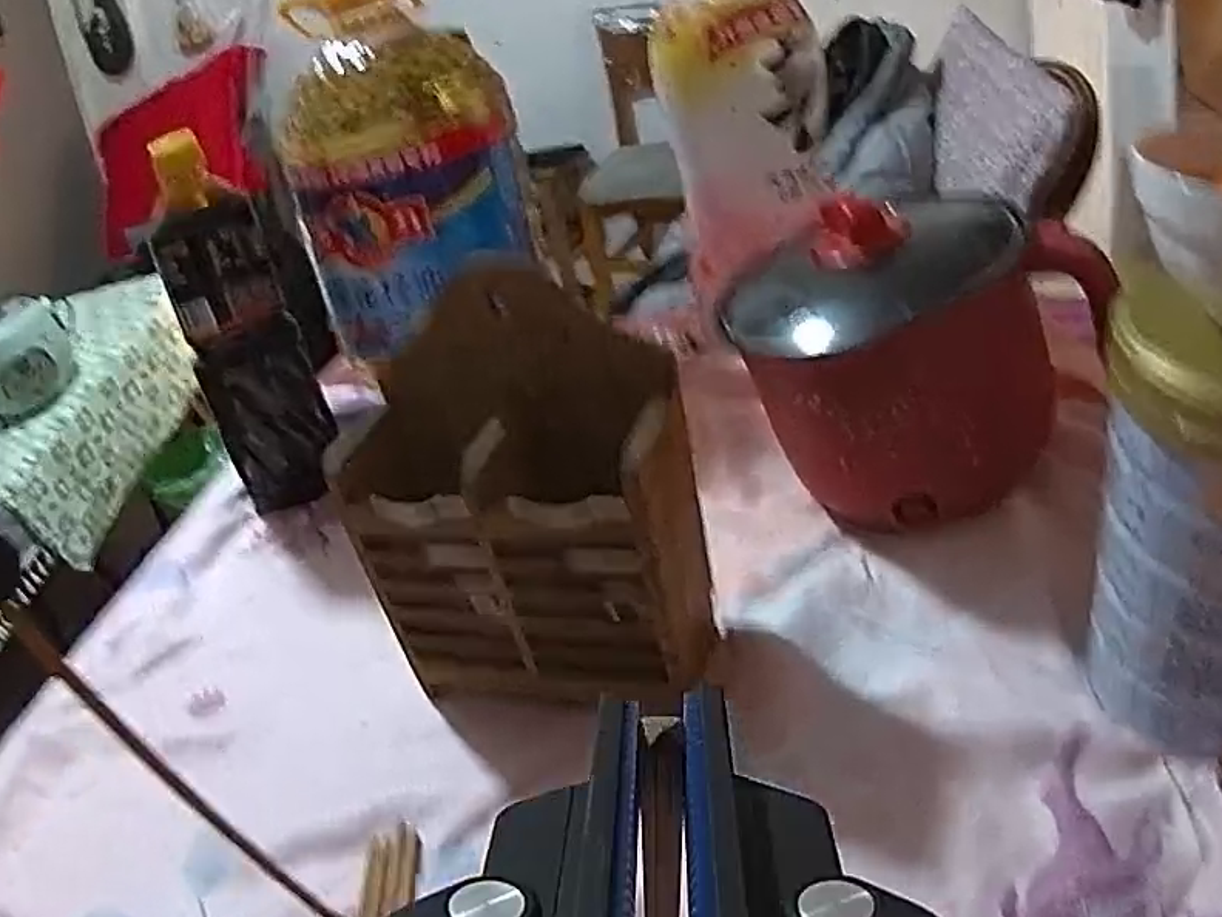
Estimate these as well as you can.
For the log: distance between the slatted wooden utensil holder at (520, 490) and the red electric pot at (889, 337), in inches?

6.8 in

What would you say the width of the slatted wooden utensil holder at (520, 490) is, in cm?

15.1 cm

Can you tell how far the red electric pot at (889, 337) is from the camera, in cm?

40.7 cm

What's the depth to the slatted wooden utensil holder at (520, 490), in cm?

39.9 cm

